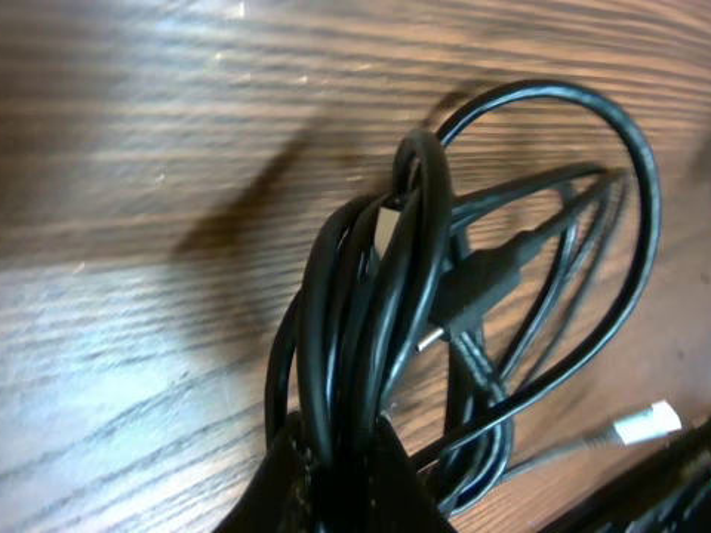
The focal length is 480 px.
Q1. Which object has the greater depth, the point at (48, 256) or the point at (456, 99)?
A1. point at (456, 99)

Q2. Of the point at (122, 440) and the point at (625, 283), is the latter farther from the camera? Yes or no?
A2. yes

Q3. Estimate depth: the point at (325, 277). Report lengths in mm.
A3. 92

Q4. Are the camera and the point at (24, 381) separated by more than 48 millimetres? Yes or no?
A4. yes

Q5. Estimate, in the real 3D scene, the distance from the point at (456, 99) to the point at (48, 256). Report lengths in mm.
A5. 109

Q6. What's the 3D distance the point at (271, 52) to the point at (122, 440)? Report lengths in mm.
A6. 102

